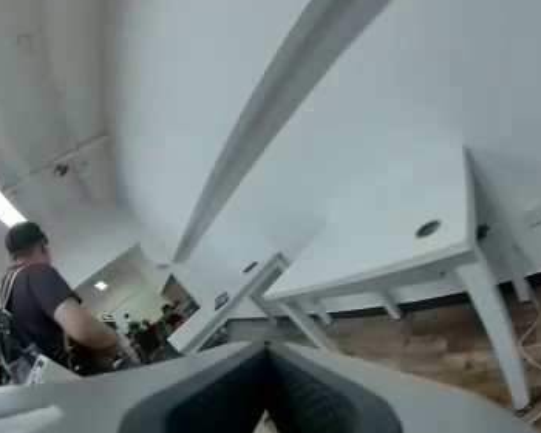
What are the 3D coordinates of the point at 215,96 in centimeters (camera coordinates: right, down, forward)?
(-27.9, -61.7, 111.6)

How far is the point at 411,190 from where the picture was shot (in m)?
0.73

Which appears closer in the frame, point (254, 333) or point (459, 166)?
point (459, 166)

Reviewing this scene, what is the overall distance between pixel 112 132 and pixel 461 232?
311.1 centimetres

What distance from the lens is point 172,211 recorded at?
2.29 meters

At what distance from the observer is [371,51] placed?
2.302ft

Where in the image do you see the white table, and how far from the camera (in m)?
(419, 235), 0.462 m

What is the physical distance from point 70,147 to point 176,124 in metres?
1.97

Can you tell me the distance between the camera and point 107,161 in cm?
289.5

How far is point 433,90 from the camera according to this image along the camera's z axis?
0.65 m

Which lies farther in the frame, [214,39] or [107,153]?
[107,153]

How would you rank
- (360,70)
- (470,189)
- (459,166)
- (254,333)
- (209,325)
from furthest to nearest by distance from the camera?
1. (254,333)
2. (209,325)
3. (360,70)
4. (459,166)
5. (470,189)

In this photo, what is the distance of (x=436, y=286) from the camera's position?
1.02m

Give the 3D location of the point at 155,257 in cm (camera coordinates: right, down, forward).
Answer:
(-194.7, 68.0, 366.0)

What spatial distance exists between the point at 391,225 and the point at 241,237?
1487 mm

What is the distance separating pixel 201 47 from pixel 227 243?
1.64m

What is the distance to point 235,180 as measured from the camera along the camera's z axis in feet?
5.26

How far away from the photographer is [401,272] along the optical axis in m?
0.46
